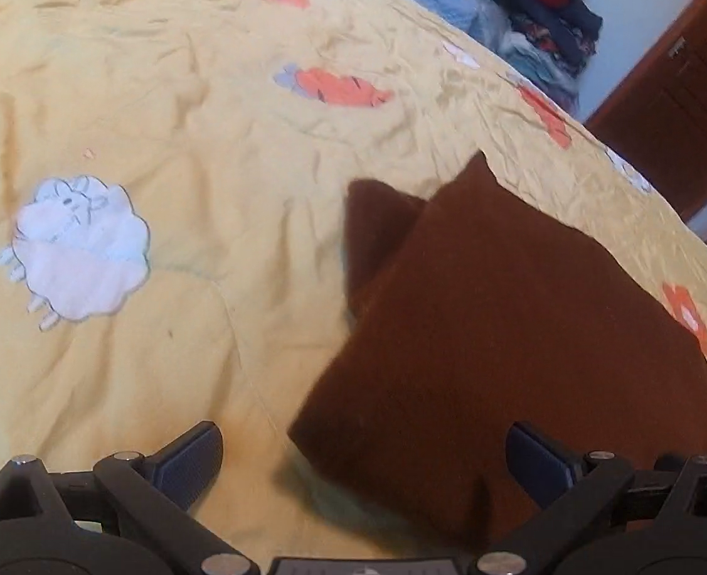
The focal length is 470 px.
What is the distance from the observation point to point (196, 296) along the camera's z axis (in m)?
0.174

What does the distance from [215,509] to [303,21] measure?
403mm

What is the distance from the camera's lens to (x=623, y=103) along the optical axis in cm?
203.8

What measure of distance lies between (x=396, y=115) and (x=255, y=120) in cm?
12.7

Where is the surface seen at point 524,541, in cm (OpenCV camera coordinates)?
(2.7, 4.0, 6.3)

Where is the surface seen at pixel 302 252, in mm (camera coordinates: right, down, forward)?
(-23, -16, 214)

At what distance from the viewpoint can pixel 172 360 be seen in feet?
0.509

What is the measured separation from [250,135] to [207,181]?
50 millimetres

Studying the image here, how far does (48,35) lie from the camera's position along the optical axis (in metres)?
0.222

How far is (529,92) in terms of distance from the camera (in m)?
0.609

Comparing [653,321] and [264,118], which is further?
[653,321]

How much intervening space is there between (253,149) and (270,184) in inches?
1.05

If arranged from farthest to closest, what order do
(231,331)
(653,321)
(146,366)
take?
(653,321) > (231,331) > (146,366)

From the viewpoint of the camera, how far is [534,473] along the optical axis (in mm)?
115

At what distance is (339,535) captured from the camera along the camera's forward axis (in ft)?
0.473

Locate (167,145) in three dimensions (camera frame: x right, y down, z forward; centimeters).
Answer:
(-9.2, -7.1, 21.3)

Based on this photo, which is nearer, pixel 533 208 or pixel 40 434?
pixel 40 434

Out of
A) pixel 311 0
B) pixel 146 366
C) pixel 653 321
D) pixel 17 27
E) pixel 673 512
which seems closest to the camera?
pixel 673 512

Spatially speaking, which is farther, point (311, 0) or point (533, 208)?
point (311, 0)

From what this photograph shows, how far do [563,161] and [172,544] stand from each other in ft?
1.758

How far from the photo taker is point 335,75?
340 millimetres

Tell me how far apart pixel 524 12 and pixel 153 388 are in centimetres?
206.6

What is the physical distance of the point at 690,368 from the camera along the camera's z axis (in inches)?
12.82
